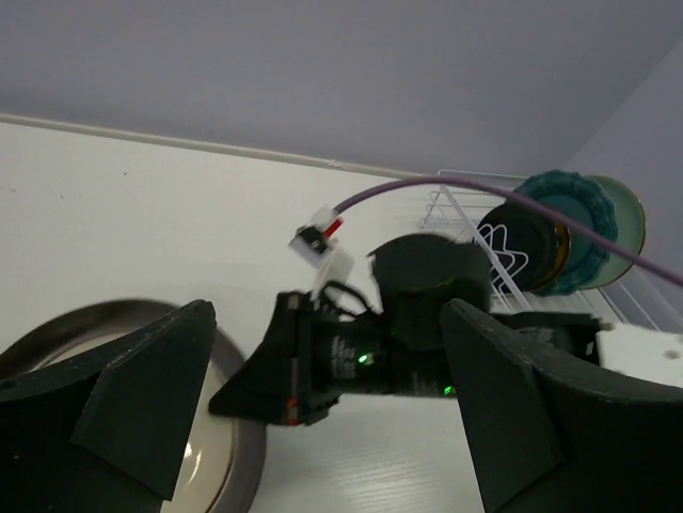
[INFO] the silver plate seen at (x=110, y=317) lateral side vs the fingertips: left
[INFO] forward gripper travel left to the silver plate (inches): 5
